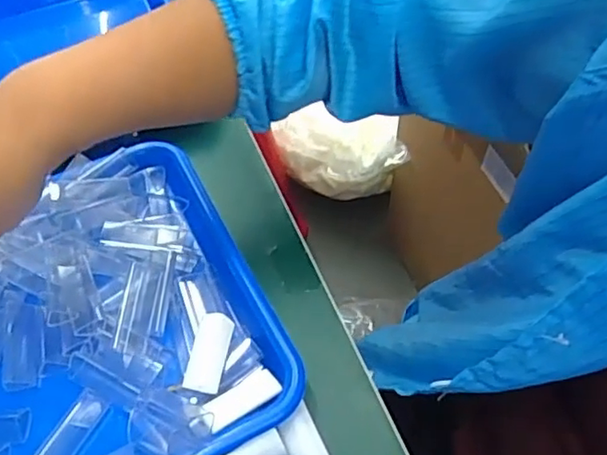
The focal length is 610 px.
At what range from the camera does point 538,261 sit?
313 millimetres

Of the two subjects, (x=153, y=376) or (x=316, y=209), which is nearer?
(x=153, y=376)

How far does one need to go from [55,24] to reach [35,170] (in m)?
0.371

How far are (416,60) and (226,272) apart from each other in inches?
7.39

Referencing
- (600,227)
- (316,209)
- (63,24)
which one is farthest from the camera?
(316,209)

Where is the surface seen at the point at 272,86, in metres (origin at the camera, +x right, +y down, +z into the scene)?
(-0.018, -0.083, 0.357)

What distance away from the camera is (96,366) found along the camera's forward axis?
382mm

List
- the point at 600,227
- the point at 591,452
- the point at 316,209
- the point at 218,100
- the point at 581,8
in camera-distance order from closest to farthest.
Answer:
1. the point at 581,8
2. the point at 600,227
3. the point at 591,452
4. the point at 218,100
5. the point at 316,209

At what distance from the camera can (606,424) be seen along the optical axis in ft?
0.999

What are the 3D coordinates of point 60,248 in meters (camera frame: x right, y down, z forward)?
(-0.169, 0.015, 0.422)

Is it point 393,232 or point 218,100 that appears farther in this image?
point 393,232

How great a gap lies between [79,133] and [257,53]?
107 millimetres

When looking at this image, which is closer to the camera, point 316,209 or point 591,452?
point 591,452

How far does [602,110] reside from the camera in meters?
0.245

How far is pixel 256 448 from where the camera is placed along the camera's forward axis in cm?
34.8

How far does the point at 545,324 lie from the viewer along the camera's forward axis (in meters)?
0.261

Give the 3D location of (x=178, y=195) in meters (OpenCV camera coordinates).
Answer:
(-0.093, -0.024, 0.453)

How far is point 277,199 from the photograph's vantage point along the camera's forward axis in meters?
0.484

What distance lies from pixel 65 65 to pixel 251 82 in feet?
0.328

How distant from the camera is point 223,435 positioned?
0.338 metres

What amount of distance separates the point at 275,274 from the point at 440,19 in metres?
0.213

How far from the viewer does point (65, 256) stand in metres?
0.420

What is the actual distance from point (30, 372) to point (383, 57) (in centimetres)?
29.4
